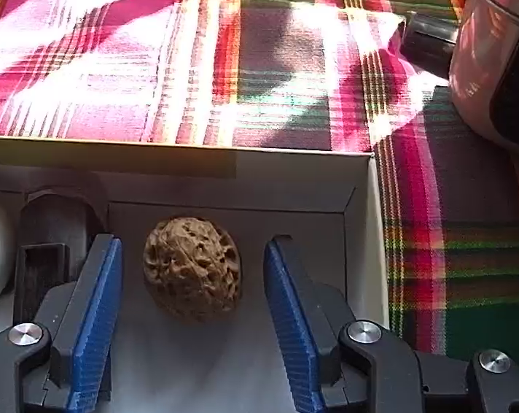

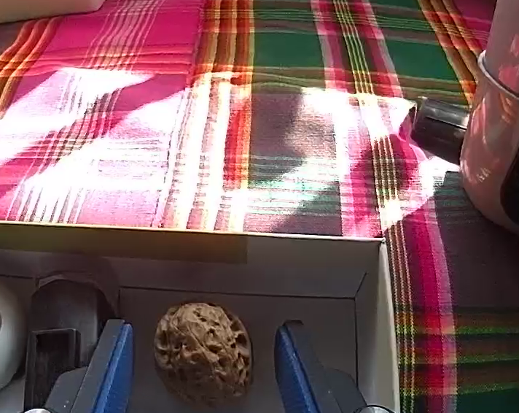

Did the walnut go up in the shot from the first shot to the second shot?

No

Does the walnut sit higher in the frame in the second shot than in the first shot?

No

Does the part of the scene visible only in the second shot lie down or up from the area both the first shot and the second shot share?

Up

